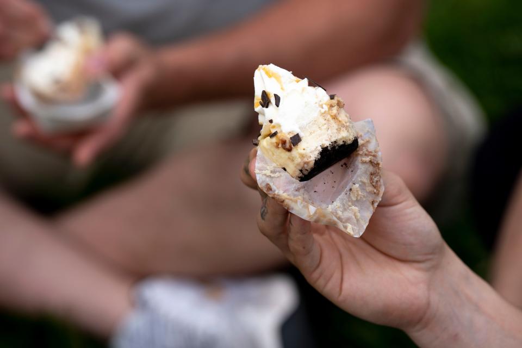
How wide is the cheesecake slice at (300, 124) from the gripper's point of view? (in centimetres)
About 6 centimetres.
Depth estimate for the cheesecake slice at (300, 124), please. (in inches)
About 20 inches.
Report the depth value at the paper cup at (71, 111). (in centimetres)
About 74 centimetres.
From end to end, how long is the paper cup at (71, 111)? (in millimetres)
About 82 millimetres.
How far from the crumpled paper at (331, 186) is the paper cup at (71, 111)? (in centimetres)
About 32 centimetres.
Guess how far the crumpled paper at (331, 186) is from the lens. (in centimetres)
About 51 centimetres.
